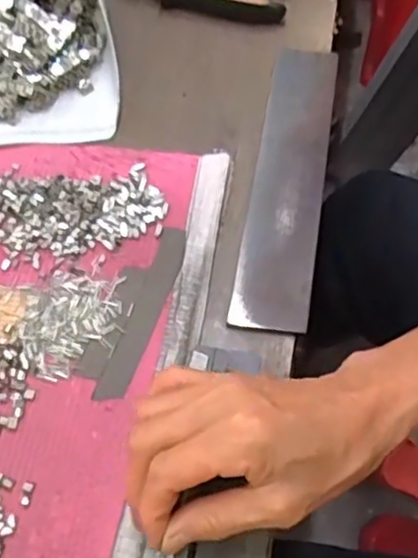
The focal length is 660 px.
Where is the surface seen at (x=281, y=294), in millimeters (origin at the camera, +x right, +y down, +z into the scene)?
(46, 10, 423)

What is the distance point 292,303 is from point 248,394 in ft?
0.408

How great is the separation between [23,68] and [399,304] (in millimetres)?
427

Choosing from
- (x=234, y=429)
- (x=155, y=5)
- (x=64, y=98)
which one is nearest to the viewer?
(x=234, y=429)

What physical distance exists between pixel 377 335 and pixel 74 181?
1.240 ft

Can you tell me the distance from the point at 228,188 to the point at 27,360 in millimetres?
180

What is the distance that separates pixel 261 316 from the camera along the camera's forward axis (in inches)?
16.21

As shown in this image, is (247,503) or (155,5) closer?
(247,503)

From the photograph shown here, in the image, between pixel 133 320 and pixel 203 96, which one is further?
pixel 203 96

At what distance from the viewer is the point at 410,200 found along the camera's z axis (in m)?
0.643

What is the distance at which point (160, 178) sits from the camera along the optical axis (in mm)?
462

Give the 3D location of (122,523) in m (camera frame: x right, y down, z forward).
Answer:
(-0.046, 0.128, 0.351)

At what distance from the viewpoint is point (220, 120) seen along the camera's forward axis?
50.8 centimetres

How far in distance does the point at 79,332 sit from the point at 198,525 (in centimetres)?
14.7

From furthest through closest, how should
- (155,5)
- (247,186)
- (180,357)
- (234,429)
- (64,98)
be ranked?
1. (155,5)
2. (64,98)
3. (247,186)
4. (180,357)
5. (234,429)

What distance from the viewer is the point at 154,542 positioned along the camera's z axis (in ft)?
1.034

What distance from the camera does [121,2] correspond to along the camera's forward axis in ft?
1.896

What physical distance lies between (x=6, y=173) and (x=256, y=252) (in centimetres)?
19.0

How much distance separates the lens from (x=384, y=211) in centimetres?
65.1

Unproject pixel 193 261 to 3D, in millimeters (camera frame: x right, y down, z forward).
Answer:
(-10, -12, 431)

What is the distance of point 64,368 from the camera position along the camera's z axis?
0.397 m

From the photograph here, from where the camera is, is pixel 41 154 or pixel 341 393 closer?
pixel 341 393

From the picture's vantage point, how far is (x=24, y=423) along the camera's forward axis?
38.1cm
